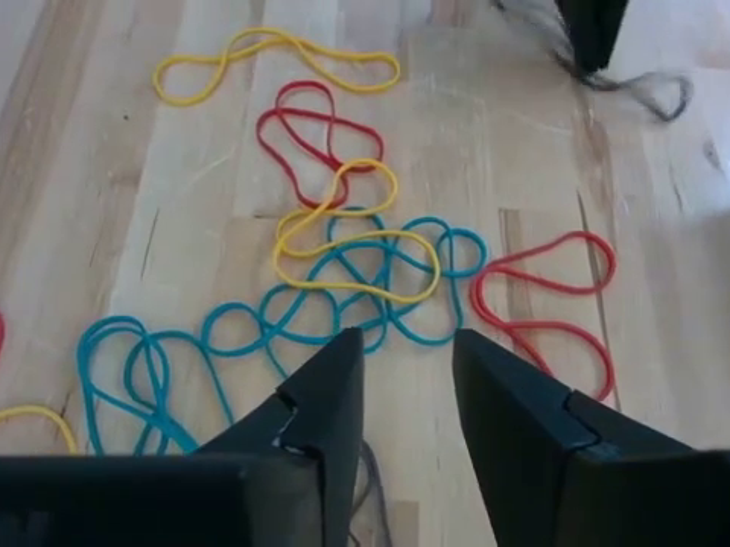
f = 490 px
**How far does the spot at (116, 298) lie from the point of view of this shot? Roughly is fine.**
22 cm

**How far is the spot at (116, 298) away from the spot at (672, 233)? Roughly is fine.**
27 cm

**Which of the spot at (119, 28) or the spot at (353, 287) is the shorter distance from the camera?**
The spot at (353, 287)

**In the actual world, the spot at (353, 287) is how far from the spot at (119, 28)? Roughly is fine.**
21 cm

